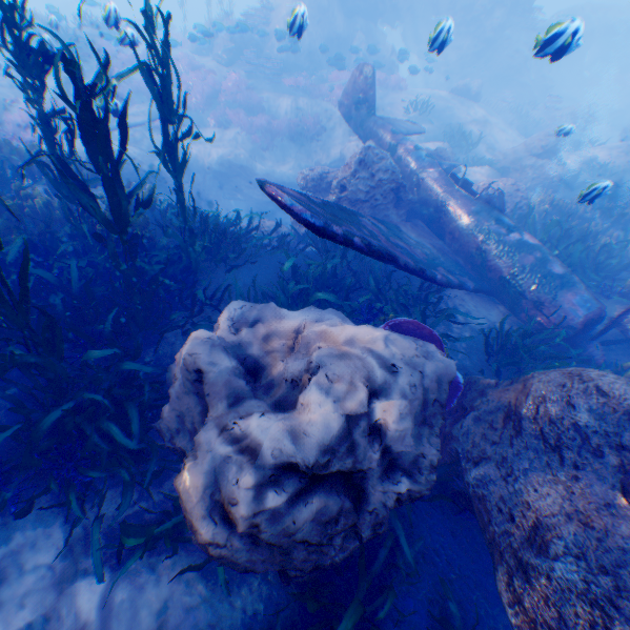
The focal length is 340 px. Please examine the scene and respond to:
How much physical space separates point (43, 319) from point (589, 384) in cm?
686

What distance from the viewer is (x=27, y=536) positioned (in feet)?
12.1

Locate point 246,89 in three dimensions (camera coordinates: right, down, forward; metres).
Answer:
(-3.78, -12.41, 18.73)

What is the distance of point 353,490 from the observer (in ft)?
10.1

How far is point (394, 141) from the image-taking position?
34.2 feet

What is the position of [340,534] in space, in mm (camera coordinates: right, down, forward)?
(214, 1872, 2838)

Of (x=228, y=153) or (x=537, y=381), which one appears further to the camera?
(x=228, y=153)

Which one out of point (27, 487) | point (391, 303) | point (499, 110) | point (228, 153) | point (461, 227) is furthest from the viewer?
point (499, 110)

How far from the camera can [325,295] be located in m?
6.17

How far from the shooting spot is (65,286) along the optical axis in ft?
17.2

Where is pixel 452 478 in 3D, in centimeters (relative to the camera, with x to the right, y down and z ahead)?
(181, 214, 440)

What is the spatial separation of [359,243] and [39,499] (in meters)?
5.09

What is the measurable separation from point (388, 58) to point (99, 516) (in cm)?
2652

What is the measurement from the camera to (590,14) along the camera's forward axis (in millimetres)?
29814

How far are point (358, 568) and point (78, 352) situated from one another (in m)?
4.57

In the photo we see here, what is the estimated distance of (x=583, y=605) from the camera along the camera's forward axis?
2.66 meters

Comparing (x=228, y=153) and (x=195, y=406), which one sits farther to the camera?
(x=228, y=153)

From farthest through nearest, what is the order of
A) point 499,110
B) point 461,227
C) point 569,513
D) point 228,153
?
point 499,110
point 228,153
point 461,227
point 569,513

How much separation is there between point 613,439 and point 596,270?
7455 mm

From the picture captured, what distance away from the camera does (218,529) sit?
8.76 ft

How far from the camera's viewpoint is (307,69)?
20544 millimetres

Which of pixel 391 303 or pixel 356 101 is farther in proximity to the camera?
pixel 356 101

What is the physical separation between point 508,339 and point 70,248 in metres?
8.17
